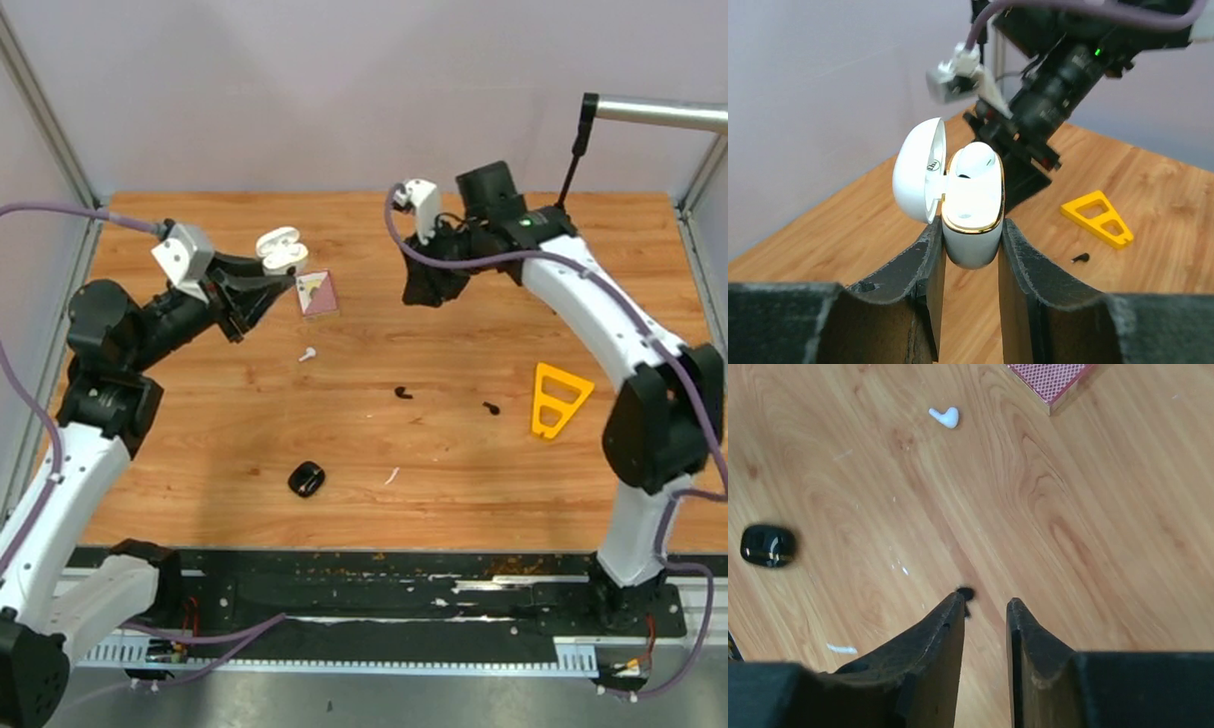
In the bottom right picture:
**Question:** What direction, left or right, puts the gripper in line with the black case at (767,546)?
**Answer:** I'm going with left.

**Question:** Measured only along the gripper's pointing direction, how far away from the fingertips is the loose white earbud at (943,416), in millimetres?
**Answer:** Around 228 millimetres to go.

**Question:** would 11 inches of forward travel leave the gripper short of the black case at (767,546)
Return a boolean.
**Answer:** False

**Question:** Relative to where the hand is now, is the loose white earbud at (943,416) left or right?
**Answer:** Left, as far as I can tell.

